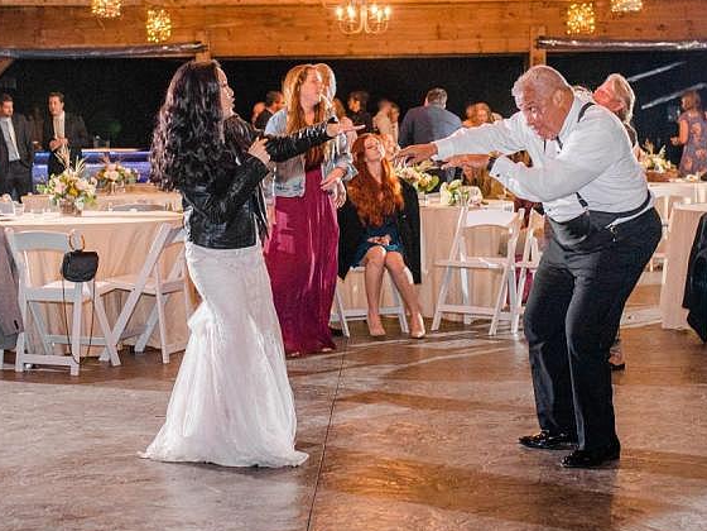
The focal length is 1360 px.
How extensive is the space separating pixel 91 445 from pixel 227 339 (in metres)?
0.81

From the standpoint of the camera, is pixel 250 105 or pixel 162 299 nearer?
pixel 162 299

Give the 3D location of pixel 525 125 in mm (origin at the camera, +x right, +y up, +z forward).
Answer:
(632, 512, 4971)

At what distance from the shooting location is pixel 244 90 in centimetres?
1804

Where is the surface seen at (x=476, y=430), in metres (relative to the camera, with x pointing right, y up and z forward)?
(0.50, -0.67, 5.53)

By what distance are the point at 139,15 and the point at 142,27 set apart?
0.49 ft

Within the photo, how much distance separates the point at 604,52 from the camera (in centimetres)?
1755

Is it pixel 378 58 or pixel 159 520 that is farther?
pixel 378 58

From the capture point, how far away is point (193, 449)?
5032 millimetres

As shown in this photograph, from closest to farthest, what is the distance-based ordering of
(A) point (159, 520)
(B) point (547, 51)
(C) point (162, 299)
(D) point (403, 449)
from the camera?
(A) point (159, 520), (D) point (403, 449), (C) point (162, 299), (B) point (547, 51)

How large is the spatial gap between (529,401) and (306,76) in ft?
7.21

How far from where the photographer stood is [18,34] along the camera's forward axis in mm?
17540

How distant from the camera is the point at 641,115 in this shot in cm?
1751

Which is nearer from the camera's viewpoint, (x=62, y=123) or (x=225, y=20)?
(x=62, y=123)

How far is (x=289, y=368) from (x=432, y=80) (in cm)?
1109

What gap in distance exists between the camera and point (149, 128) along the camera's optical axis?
17.8 meters

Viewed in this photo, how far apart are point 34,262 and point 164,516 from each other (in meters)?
3.52

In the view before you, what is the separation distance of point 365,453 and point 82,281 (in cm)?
241

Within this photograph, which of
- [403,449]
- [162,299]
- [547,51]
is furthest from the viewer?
[547,51]

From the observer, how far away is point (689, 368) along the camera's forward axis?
22.8ft

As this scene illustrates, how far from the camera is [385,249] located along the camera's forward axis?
27.8 feet

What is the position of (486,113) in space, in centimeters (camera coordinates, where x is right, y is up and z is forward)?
(122, 140, 1247)

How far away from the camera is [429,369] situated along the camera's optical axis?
7084mm
